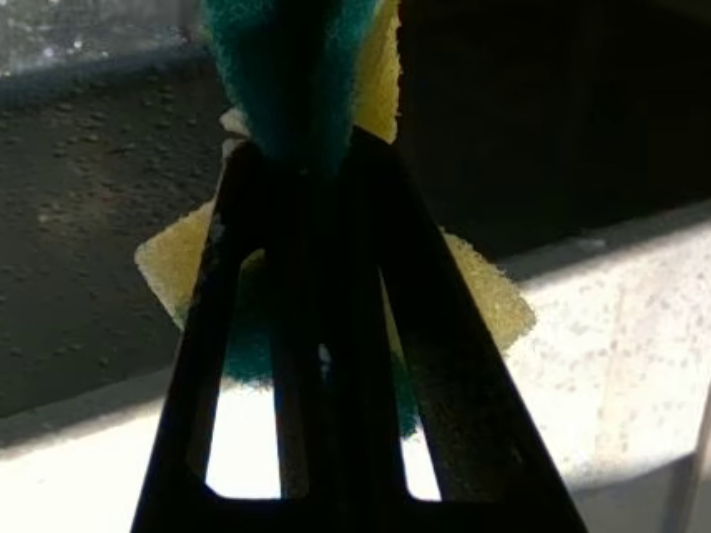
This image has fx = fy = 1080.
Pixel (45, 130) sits 413 millimetres from the camera.
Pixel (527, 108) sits 458 millimetres from the camera.
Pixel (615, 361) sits 369 millimetres from the camera.
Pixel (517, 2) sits 581 millimetres from the camera.
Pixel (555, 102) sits 465 millimetres from the camera.
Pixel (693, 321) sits 386 millimetres from the camera.
